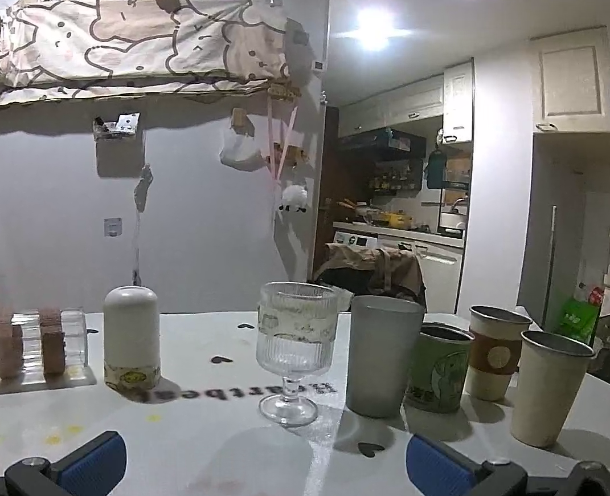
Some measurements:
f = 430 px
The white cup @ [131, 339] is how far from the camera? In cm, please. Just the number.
39.6
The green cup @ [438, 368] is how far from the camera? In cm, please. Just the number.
41.8
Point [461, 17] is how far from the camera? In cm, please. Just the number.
172.6
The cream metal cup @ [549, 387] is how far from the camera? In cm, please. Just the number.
33.7
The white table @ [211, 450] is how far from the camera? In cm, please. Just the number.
30.4
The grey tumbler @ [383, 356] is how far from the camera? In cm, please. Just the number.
39.1
